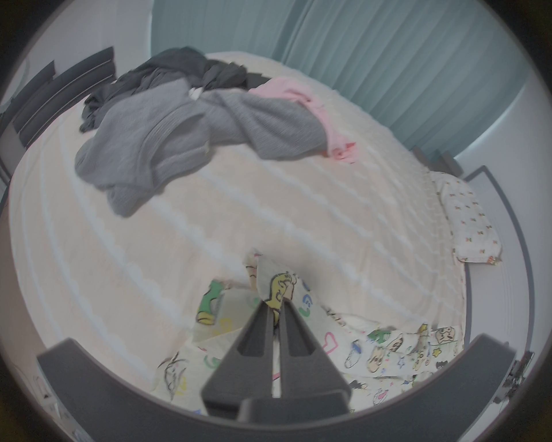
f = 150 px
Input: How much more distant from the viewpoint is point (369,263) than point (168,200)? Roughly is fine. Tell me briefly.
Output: How much farther point (369,263) is than point (168,200) from the camera: 2 inches.
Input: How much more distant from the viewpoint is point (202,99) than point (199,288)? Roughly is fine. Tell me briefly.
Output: How much farther point (202,99) is than point (199,288) from the camera: 2 inches.
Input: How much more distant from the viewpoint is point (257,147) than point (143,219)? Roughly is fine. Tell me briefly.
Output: How much farther point (257,147) is than point (143,219) from the camera: 3 inches.
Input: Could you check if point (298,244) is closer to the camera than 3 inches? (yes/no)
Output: no
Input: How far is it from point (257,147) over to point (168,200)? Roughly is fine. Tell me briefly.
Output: The real-world distance between point (257,147) and point (168,200) is approximately 6 inches.
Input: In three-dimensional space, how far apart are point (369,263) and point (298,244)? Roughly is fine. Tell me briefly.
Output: Taking depth into account, point (369,263) and point (298,244) are 5 inches apart.
